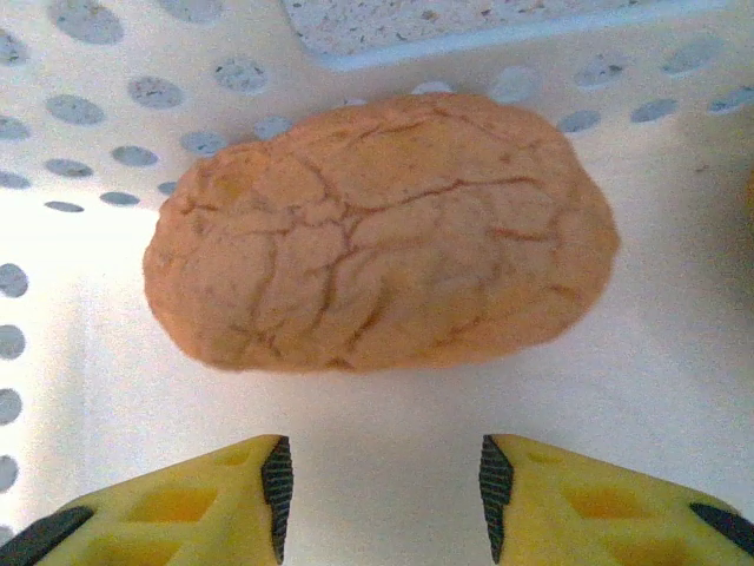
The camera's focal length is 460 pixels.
**Question:** Would you say the white basket at (71, 389) is left or right of the gripper?
**Answer:** left

**Question:** What's the remaining forward stroke to the white basket at (71, 389) (inches)?
**Answer:** 1.3 inches

